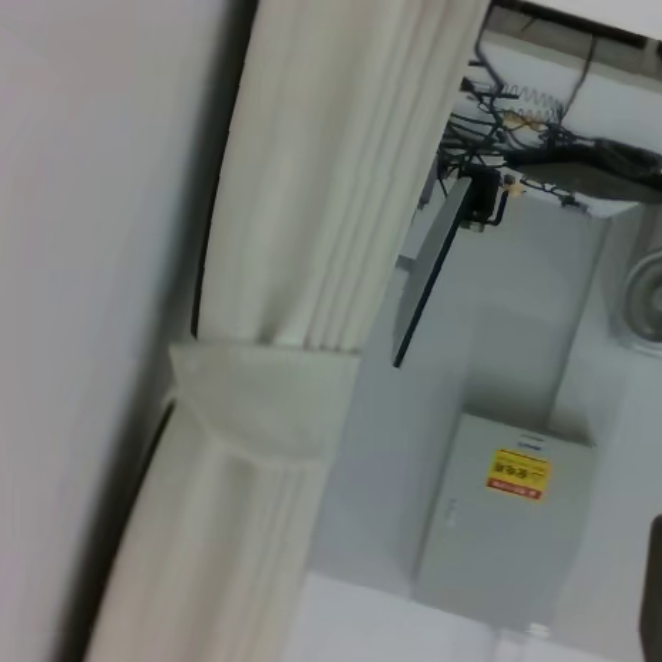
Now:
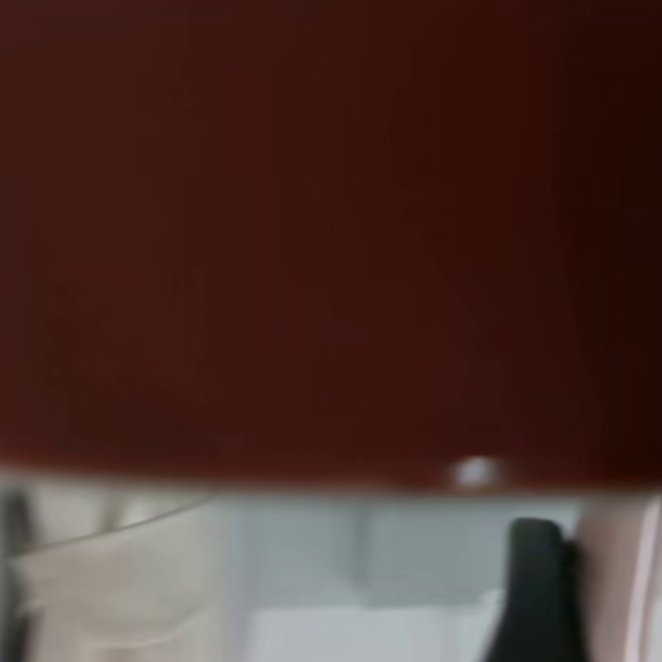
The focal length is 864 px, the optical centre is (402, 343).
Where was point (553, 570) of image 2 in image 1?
on the gripper
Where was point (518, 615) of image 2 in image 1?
on the gripper
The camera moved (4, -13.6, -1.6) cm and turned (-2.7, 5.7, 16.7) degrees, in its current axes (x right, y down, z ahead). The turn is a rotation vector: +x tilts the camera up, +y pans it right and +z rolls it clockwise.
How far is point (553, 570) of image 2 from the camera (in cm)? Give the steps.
In image 1: it moves with the camera, so can't triangulate
Depth by eye ≈ 10.6 cm
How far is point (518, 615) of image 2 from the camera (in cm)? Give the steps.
In image 1: it moves with the camera, so can't triangulate
Depth by eye ≈ 9.7 cm
